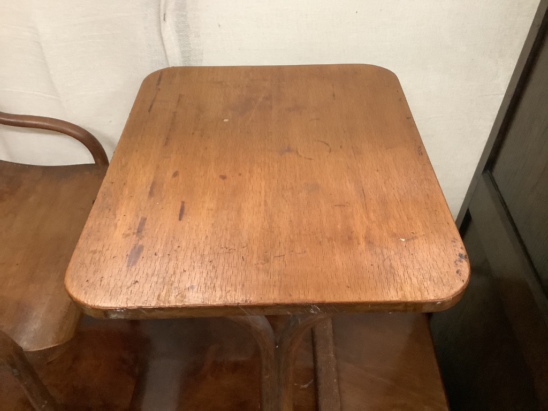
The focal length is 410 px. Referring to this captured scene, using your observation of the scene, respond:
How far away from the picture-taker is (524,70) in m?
1.01

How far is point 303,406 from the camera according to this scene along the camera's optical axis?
104 cm

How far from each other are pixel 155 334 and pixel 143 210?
715mm

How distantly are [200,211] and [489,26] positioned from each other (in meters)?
0.87

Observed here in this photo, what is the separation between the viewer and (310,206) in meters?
0.61

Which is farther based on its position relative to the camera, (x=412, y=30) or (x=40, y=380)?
(x=412, y=30)

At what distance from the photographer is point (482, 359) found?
3.60 ft

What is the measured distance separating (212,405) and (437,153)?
970 mm

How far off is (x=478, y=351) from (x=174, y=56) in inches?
44.6

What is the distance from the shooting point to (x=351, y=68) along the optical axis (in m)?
0.93

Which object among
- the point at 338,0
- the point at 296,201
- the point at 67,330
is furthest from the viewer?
the point at 338,0

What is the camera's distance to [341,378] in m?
1.09

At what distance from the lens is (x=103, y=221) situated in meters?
0.59

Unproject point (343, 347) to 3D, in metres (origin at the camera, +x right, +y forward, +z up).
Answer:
(0.20, 1.16, -0.40)

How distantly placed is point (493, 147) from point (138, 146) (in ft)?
3.18

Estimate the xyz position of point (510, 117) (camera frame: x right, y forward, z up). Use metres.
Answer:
(0.63, 1.08, 0.23)

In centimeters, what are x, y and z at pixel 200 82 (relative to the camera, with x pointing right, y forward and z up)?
(-16, 89, 27)

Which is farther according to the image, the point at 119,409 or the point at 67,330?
the point at 119,409

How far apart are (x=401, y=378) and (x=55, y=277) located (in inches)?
34.7

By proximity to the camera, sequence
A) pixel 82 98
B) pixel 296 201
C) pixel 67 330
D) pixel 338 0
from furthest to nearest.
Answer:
pixel 82 98, pixel 338 0, pixel 67 330, pixel 296 201

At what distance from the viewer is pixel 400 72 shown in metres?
1.08

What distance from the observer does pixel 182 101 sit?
0.83 m
